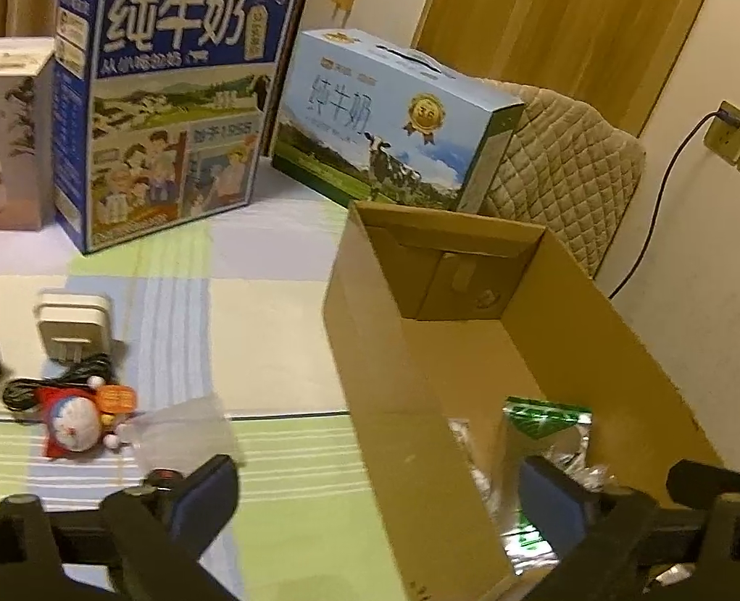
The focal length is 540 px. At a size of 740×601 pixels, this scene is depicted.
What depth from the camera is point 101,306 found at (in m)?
0.379

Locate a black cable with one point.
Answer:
(54,382)

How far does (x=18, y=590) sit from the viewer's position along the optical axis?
5.4 centimetres

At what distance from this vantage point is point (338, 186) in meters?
0.700

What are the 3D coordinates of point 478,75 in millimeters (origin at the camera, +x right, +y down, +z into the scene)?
(164, -348, 773)

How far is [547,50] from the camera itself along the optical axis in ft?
2.515

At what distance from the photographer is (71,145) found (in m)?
0.442

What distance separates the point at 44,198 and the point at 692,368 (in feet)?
3.247

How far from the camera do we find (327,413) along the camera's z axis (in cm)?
44.3

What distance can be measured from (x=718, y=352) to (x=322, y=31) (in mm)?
788

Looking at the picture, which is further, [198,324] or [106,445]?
[198,324]

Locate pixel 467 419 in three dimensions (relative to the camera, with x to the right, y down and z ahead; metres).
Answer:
(0.088, 0.107, 0.476)

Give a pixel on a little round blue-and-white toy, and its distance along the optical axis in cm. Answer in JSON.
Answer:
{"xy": [74, 428], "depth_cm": 32.2}

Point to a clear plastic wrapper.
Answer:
(183, 431)

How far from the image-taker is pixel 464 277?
540 mm

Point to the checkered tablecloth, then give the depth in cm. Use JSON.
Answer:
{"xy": [266, 250], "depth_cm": 59.1}

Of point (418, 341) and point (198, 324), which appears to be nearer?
point (198, 324)

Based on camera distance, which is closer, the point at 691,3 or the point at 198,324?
the point at 198,324

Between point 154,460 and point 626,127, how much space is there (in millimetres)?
955

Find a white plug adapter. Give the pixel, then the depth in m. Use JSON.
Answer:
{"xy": [74, 322], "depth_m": 0.366}

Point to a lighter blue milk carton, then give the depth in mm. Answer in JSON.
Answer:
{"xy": [395, 129], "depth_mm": 624}

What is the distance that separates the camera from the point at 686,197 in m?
0.839

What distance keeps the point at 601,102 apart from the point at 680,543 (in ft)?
3.092
